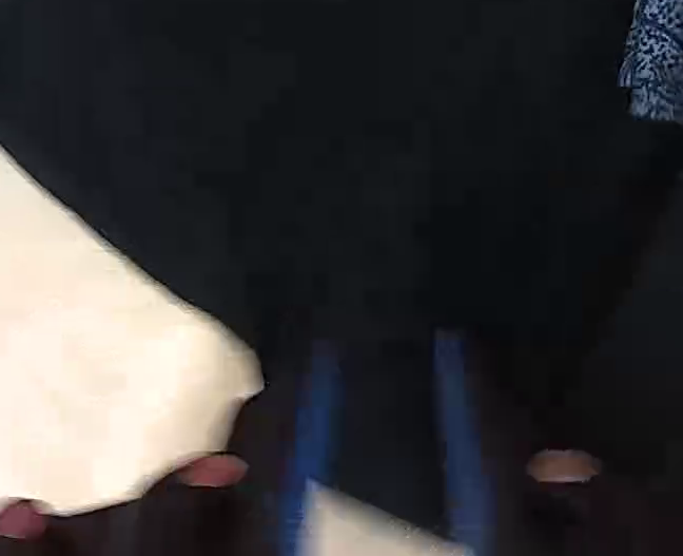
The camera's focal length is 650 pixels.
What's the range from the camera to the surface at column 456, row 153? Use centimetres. 17.2 centimetres
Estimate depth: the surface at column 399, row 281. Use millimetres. 174 millimetres
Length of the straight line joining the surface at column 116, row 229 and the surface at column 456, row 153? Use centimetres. 13.3 centimetres
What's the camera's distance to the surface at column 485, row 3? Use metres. 0.172 metres
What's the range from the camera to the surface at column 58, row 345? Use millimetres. 266 millimetres
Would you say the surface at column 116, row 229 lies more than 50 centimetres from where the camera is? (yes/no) No
